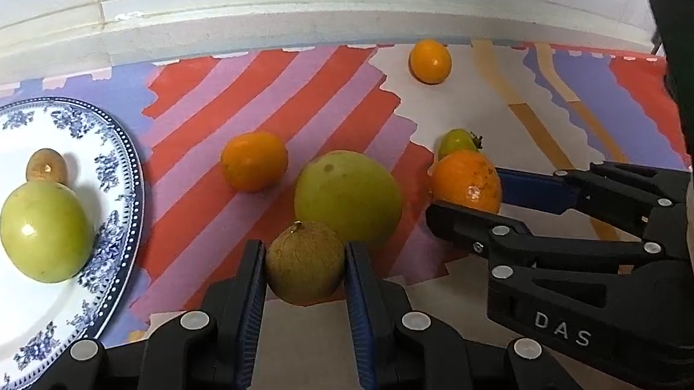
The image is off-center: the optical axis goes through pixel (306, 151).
Input: Estimate where the green apple is relative to the camera in 3D, returning x, y, z in m with axes x right, y down, z forward.
Output: (-0.111, 0.032, 0.130)
